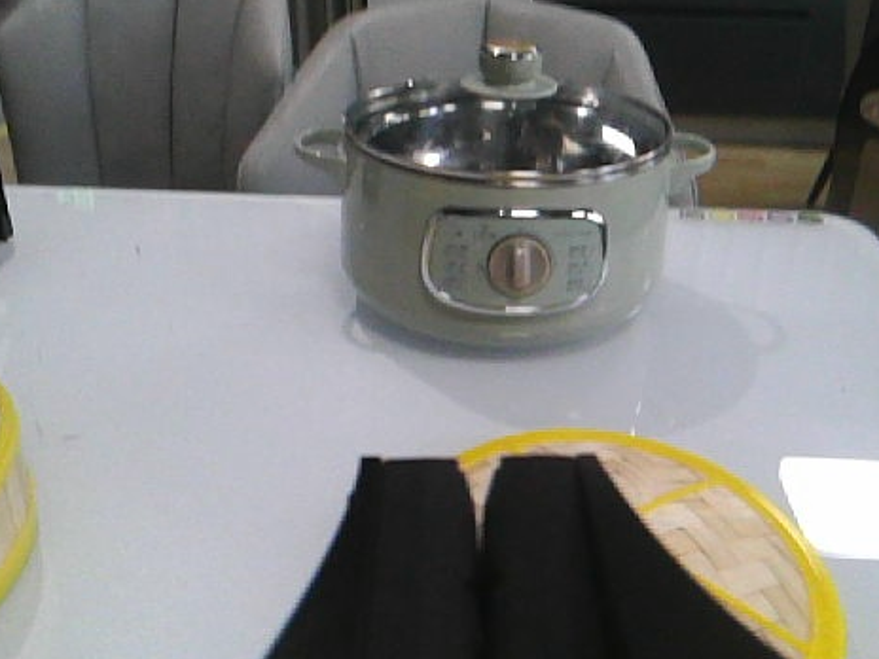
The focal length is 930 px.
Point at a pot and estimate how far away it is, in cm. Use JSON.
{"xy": [506, 205], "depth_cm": 58.4}
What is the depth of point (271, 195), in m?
0.91
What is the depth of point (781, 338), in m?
0.70
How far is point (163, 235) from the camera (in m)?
0.82
